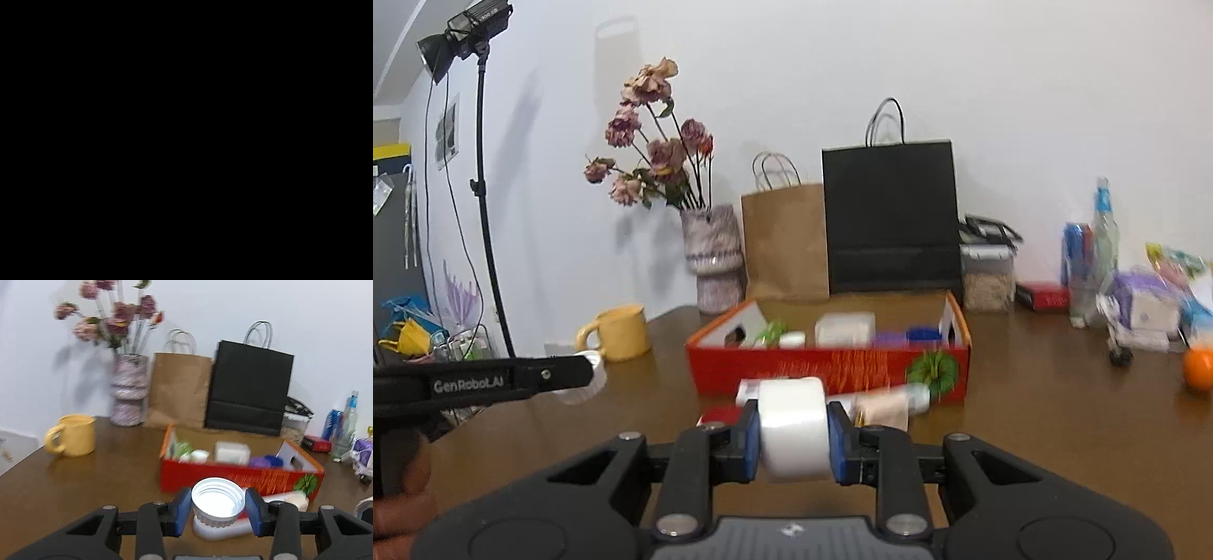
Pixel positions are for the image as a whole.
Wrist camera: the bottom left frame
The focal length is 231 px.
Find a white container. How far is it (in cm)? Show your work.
Location: (231, 451)
Edge pixels: (214, 451), (250, 455)
Span in pixels = √((250 − 214)² + (455 − 451)²) = 36 px
Real span ≈ 9.1 cm
Distance = focal length × real span / span in pixels = 231 × 9.1 / 36 = 58.4 cm
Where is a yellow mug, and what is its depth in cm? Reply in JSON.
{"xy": [74, 439], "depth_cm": 44.6}
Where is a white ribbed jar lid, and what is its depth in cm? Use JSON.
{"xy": [218, 505], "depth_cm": 13.8}
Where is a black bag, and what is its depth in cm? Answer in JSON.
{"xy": [249, 391], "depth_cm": 72.6}
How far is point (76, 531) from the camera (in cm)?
7.2
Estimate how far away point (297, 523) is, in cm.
8.3
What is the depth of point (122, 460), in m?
0.491
